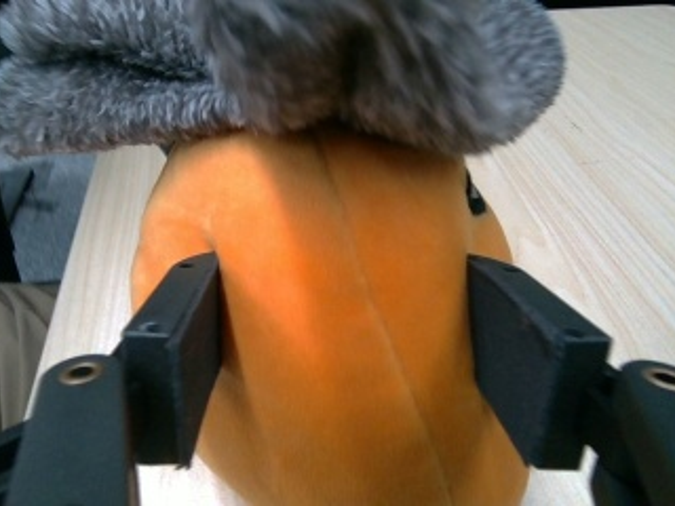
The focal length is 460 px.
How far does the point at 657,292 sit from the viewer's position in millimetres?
245

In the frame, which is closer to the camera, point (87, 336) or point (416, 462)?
point (416, 462)

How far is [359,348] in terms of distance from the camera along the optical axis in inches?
3.25

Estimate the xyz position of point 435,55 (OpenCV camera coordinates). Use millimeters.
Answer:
(17, -34, 81)

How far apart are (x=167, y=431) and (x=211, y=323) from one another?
0.021 m

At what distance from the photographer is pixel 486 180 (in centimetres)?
30.3

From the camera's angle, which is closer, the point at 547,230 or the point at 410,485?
the point at 410,485

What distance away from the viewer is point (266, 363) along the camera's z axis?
83mm

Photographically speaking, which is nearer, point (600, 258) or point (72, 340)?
point (72, 340)

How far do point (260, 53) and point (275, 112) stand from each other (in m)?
0.012

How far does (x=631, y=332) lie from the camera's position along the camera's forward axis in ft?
0.744

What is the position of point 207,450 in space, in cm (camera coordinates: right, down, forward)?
(-3.0, 4.6, 10.3)

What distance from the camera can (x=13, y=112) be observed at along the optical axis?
0.102 metres

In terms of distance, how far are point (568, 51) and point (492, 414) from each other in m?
0.455

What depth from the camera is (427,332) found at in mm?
88

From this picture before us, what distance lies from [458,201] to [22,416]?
0.298 meters

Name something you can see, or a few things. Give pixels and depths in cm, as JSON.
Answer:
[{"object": "sock", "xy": [273, 64], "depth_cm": 7.0}, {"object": "ball", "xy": [336, 294], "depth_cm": 8.3}]

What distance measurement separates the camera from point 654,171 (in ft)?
1.049
